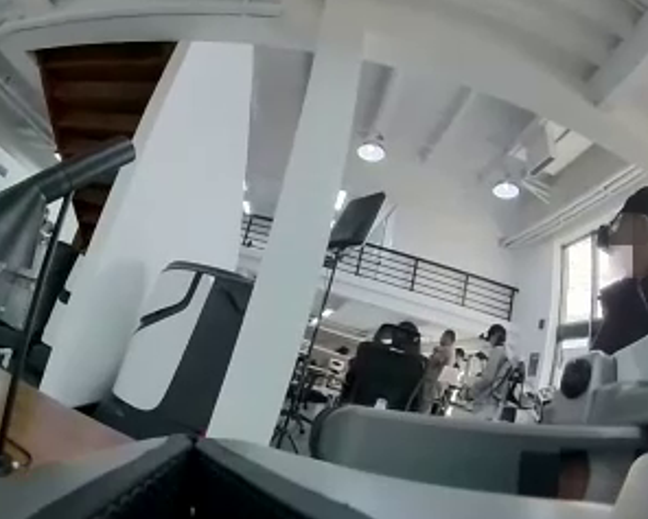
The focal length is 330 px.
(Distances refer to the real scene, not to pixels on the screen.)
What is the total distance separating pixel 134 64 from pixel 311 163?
5.831 feet

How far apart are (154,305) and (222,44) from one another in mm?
2115

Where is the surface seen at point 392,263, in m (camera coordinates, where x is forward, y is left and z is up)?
(7.596, -1.499, -0.089)

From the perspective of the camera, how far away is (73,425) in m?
0.506

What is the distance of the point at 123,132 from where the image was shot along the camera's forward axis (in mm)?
2326

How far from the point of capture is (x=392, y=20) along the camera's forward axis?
1.678 m

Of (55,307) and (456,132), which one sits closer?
(55,307)

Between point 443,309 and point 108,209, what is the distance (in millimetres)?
6720

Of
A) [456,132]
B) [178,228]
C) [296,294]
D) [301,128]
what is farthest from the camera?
[456,132]

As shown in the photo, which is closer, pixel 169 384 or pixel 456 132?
pixel 169 384

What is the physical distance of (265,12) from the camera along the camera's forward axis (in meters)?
1.584

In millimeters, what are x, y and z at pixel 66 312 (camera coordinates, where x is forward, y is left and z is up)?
(1216, 1185, -248)

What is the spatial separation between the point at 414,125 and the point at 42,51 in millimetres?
4574

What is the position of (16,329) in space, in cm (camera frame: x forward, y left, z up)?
(177.3, 233.1, -55.2)

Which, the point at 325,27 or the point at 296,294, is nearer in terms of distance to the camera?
the point at 296,294

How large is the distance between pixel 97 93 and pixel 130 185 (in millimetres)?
1444

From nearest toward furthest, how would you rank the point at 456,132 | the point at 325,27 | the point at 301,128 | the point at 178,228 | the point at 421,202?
1. the point at 301,128
2. the point at 325,27
3. the point at 178,228
4. the point at 456,132
5. the point at 421,202

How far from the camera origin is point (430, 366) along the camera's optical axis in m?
2.598

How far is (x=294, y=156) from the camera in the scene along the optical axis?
133.8 cm

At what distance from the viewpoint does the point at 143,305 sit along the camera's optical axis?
1.911m

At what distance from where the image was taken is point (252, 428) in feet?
3.371

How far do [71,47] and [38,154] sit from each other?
2.343 meters

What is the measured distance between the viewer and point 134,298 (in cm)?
176.6
